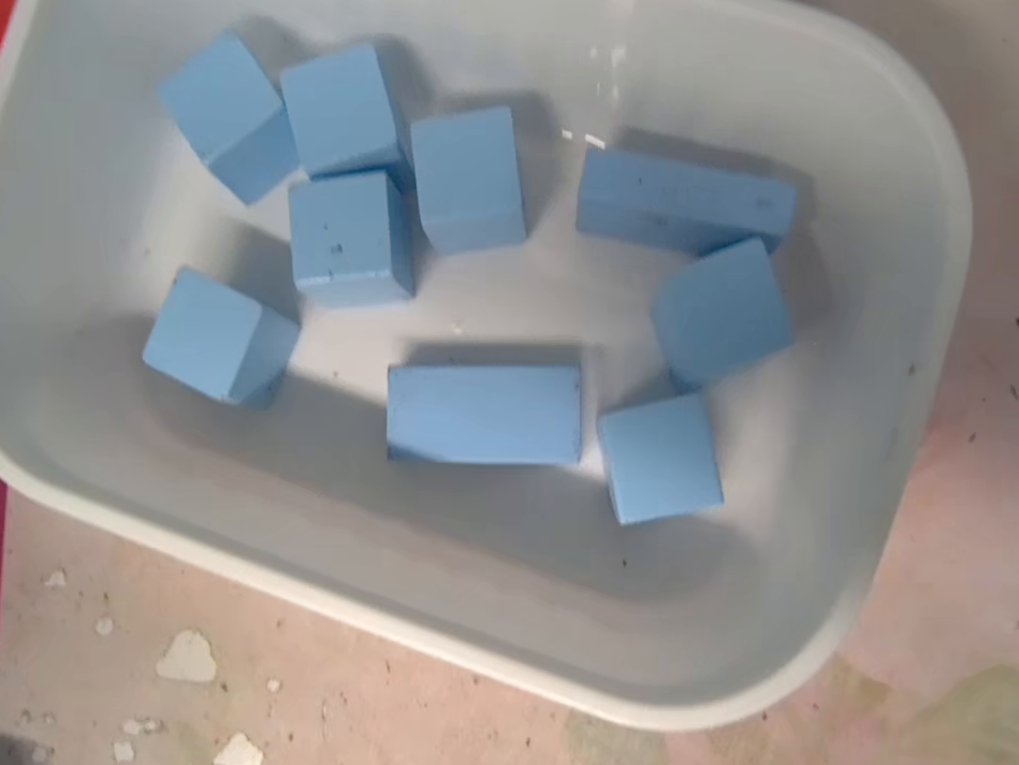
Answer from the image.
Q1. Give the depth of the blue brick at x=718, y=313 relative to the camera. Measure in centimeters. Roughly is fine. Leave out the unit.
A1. 20

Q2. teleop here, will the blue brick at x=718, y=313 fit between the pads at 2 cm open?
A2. no

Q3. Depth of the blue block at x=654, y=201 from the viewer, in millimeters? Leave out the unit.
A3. 208

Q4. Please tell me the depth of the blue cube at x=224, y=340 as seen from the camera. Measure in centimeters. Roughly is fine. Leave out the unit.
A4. 22

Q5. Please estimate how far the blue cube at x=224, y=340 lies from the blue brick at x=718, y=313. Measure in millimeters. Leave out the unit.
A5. 145

